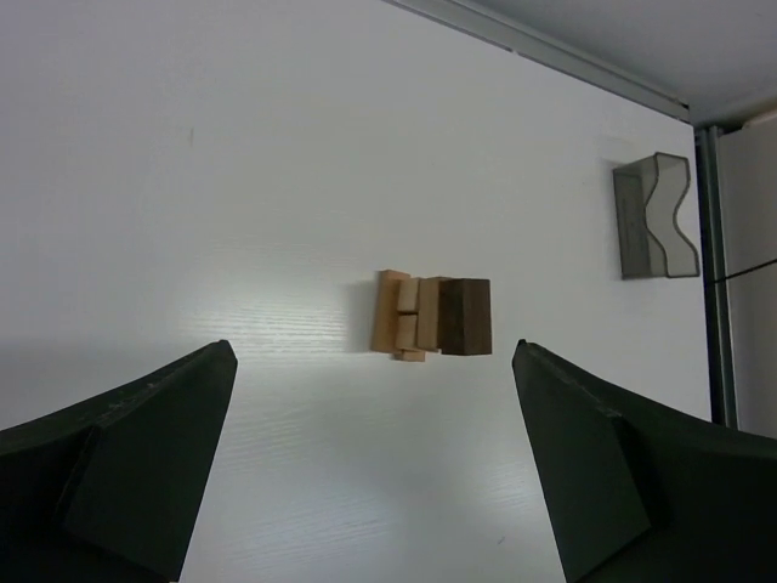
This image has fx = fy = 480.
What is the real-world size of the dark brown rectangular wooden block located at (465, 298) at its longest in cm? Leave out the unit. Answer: 5.8
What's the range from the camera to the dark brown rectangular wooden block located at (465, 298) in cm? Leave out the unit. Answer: 36.8
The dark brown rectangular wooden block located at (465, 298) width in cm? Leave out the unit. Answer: 3.9
